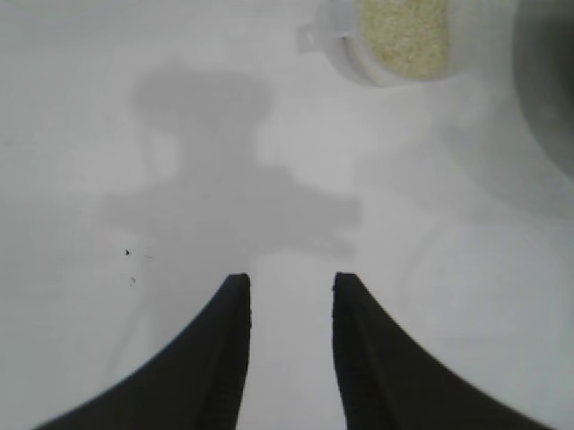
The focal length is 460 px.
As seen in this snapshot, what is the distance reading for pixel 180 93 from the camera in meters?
0.302

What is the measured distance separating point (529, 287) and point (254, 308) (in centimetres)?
19.4

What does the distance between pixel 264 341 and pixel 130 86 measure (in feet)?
0.642

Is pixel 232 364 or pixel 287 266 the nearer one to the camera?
pixel 232 364

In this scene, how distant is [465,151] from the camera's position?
1.022ft

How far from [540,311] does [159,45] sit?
317 mm

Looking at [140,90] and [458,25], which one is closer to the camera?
[458,25]

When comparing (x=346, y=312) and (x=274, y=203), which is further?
(x=274, y=203)

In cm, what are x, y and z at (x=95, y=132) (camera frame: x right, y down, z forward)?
(-12.9, -4.7, 30.4)

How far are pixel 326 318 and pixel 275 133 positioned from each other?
0.135 meters

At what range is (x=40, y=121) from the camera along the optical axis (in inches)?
11.91

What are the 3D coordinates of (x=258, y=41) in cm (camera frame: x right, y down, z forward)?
(-2.2, -10.3, 29.7)

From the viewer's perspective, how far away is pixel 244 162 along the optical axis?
31.0 centimetres

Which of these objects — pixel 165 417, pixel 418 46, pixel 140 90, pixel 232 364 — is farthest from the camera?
pixel 140 90

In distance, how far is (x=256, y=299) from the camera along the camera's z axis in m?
0.325

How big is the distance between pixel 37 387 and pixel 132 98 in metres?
0.215

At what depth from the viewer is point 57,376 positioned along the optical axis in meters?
0.330

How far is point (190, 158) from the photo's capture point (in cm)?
30.8

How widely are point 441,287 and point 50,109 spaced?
28.8cm

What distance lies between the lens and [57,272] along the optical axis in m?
0.319

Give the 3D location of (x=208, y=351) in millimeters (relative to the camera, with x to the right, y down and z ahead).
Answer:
(-15, 26, 82)

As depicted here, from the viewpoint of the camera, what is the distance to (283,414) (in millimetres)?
339

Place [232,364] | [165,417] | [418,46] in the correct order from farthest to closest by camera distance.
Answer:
[418,46] → [232,364] → [165,417]
